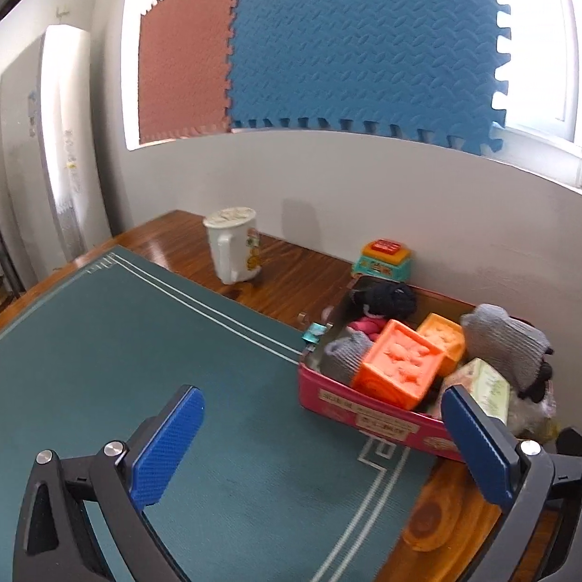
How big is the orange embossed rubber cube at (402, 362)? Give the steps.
True span ~ 6.1 cm
Opposite edges: (380, 400), (419, 334)
Span in the image = sqrt((419 - 380)**2 + (400 - 334)**2) = 77 px
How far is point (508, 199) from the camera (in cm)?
29.4
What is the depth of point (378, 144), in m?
0.365
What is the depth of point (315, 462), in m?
0.227
